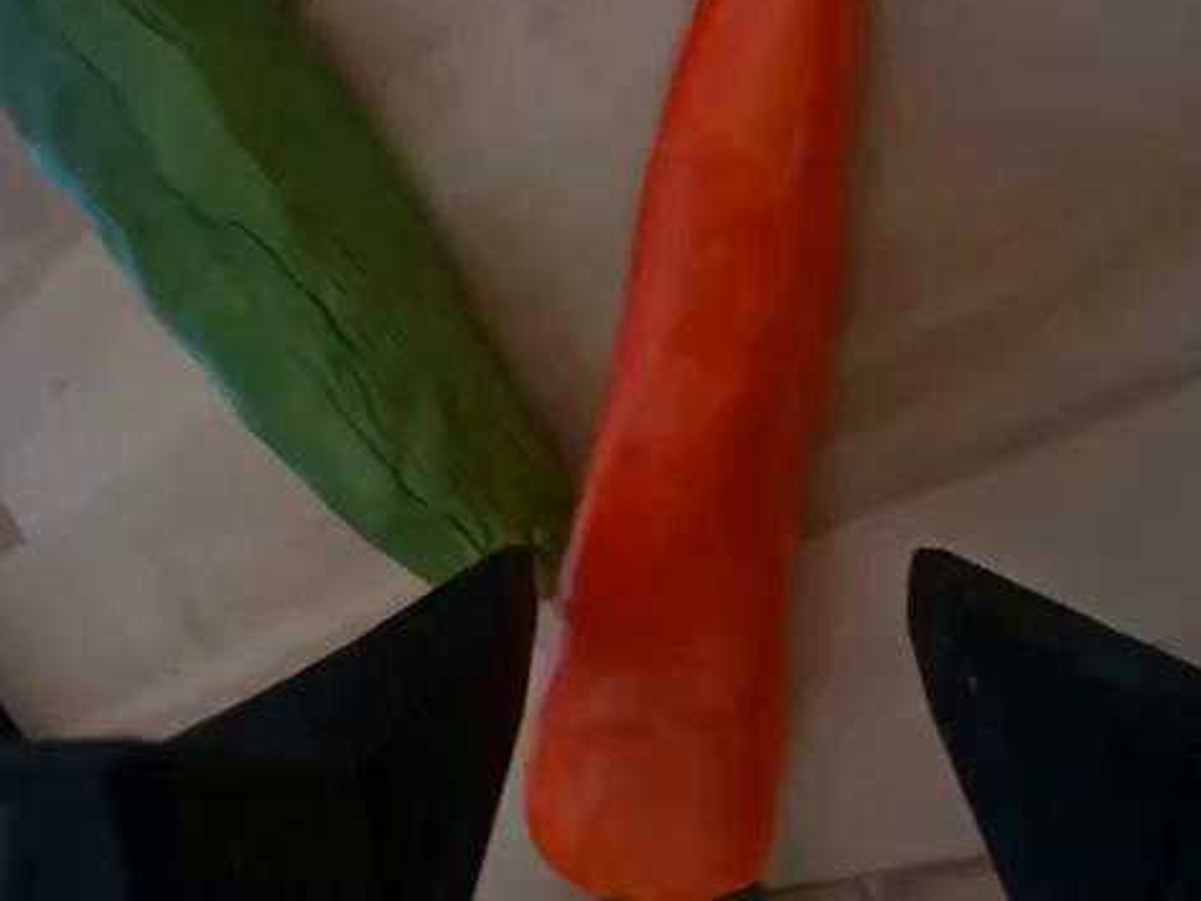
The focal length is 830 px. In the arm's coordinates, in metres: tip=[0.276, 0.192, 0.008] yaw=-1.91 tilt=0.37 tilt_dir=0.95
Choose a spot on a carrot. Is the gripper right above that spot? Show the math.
Carrot: pixel (688, 418)
Spot straight below the gripper: (733, 593)
Gap right in the picture ≈ -0.005 m
Gap up in the picture ≈ 0.024 m
Picture right, in the arm's axes = (cos(yaw), sin(yaw)) = (cos(-1.91), sin(-1.91)) = (-0.333, -0.943)
Picture up, in the arm's axes = (-sin(yaw), cos(yaw)) = (0.943, -0.333)
Move = gap right × picture right + gap up × picture up = -0.005 × (-0.333, -0.943) + 0.024 × (0.943, -0.333) = (0.024, -0.003) m
New position = tip + move = (0.276, 0.192) + (0.024, -0.003) = (0.300, 0.189) m
Distance to move = √(0.024² + (-0.003)²) = 0.024 m
Lined up (within 0.02 m)? 0.024 ≥ 0.02, so no
